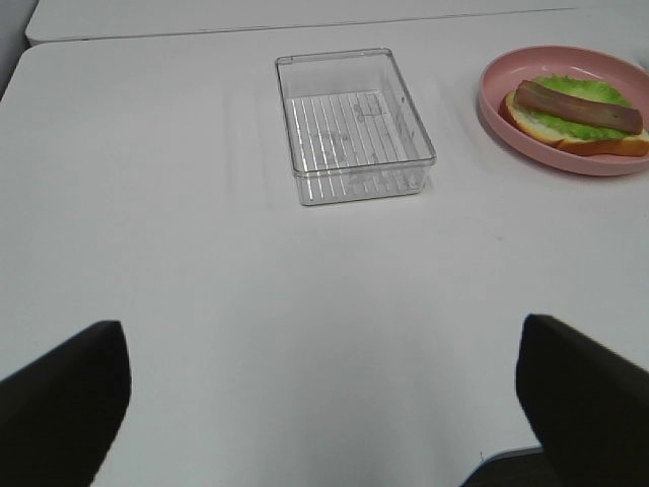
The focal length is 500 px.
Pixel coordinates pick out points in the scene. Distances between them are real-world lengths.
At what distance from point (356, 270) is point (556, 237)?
18.6cm

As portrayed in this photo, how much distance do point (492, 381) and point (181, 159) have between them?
0.36 m

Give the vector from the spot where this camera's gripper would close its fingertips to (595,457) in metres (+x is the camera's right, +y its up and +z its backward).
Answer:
(0.050, -0.011, 0.029)

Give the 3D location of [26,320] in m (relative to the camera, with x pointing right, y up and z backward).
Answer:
(-0.234, -0.078, -0.399)

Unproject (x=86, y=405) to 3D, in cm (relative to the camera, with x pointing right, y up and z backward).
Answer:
(-4.7, -3.7, -10.1)

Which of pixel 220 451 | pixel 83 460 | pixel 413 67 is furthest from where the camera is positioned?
pixel 413 67

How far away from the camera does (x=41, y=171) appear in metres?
0.51

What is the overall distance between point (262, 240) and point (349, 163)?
132mm

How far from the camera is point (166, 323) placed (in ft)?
1.31

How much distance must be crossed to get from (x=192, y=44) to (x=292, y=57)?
0.605 feet

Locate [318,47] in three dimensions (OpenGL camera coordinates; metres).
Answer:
(-0.005, 0.231, -0.665)

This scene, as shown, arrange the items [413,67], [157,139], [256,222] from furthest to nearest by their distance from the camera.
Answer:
[413,67]
[157,139]
[256,222]

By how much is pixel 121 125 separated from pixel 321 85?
23.0 cm

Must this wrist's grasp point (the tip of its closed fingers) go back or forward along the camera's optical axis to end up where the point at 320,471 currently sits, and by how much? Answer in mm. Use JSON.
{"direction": "forward", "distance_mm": 207}

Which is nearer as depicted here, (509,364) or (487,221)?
(509,364)

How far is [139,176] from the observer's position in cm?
50.6

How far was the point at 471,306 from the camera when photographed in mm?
409

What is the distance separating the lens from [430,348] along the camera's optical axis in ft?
1.26

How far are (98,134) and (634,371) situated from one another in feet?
1.83

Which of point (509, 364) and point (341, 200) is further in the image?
point (341, 200)

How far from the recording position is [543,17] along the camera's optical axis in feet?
2.35

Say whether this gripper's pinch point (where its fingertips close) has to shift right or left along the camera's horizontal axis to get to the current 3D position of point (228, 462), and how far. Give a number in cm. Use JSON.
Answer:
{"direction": "left", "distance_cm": 6.2}

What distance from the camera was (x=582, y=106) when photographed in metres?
0.51

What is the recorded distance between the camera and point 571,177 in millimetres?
509

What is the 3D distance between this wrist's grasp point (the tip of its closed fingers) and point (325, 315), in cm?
28.6

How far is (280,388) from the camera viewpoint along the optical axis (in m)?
0.36

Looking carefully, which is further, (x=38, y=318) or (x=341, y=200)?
(x=341, y=200)
